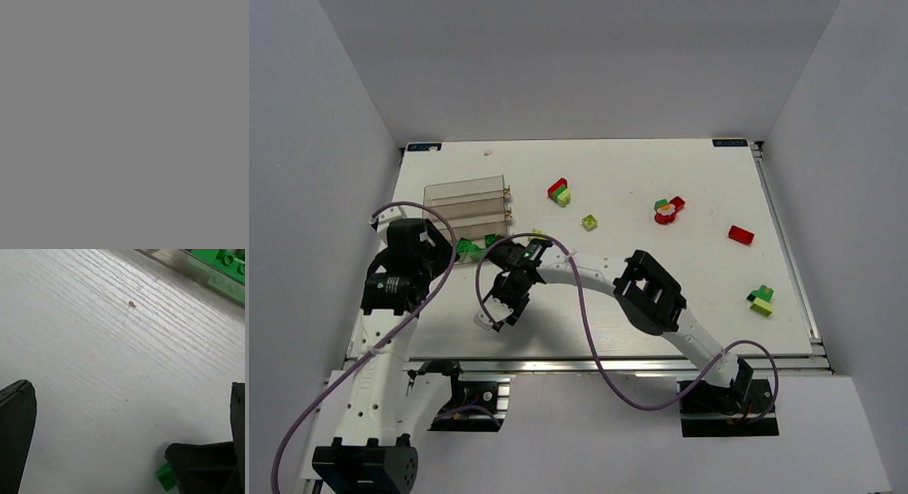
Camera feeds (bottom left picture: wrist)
Query: Find the depth of the small green lego at pixel (164, 476). [inches] Round it.
Result: 14 in
Query: I'm trying to figure out how much farther back pixel (201, 364) is than pixel (2, 466). Any idea (inches)? Round it.
Result: 9 in
Query: Next, the distance between the small green lego at pixel (164, 476) and pixel (2, 466). [inches] Round it.
Result: 10 in
Query: Camera distance of pixel (130, 474) (inches)? Round it.
Result: 14 in
Query: what is distance of pixel (23, 479) to the camera
[inches] Round it.
Result: 13 in
Query: Looking at this photo, what's the depth of pixel (42, 388) (inches)? Round it.
Result: 13 in
